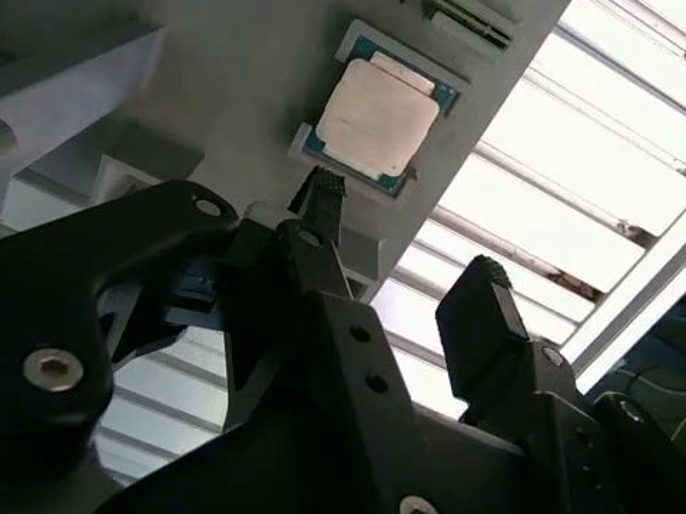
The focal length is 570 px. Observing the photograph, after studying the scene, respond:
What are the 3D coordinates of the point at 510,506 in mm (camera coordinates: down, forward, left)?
(36, 80, -24)

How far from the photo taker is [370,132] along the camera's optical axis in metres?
0.244

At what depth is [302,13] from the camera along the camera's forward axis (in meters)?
0.236

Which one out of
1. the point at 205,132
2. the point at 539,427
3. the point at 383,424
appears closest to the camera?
the point at 383,424

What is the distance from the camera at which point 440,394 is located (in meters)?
0.344

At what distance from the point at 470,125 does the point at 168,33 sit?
13.6cm

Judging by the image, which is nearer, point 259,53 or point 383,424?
point 383,424

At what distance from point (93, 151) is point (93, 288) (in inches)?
8.43

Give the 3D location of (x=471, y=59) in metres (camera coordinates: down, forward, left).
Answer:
(-0.084, 0.240, -0.055)

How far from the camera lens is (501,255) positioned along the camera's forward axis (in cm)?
29.5

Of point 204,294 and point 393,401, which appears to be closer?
point 393,401

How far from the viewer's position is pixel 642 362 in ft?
4.197

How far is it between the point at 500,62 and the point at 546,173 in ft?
0.202

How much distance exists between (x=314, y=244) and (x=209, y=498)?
0.202 ft

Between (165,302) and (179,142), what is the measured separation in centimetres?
17.2

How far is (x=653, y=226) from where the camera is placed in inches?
11.05

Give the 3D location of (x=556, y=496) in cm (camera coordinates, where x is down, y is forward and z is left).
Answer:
(3.4, 7.8, -3.0)

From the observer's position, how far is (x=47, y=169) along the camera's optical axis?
27.7cm

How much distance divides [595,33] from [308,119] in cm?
12.9

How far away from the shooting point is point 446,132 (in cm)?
25.5

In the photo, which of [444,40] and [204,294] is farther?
[444,40]

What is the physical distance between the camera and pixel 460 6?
212 millimetres

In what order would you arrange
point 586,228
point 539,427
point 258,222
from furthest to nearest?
point 586,228, point 258,222, point 539,427
